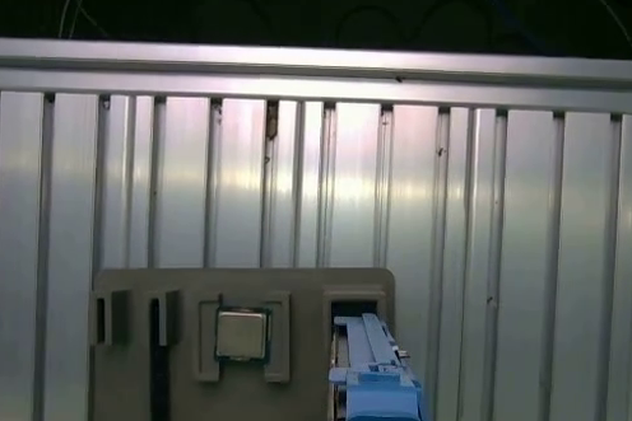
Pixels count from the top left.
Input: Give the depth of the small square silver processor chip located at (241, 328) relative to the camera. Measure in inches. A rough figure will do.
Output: 13 inches
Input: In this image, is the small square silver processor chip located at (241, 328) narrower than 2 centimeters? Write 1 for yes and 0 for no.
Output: 0
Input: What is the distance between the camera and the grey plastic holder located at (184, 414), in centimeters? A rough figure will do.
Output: 35 centimeters
